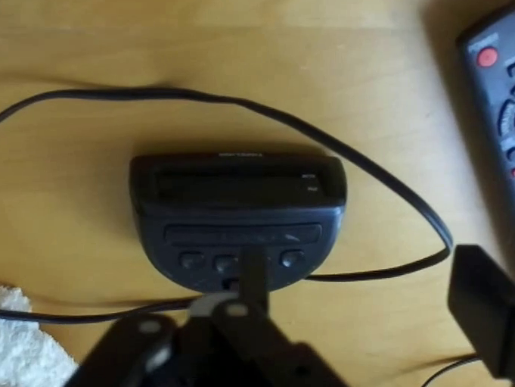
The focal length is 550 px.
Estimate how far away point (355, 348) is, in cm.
34.8
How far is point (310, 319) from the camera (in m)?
0.331
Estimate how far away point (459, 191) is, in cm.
29.8
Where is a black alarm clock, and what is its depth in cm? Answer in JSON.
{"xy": [221, 204], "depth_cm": 24.2}
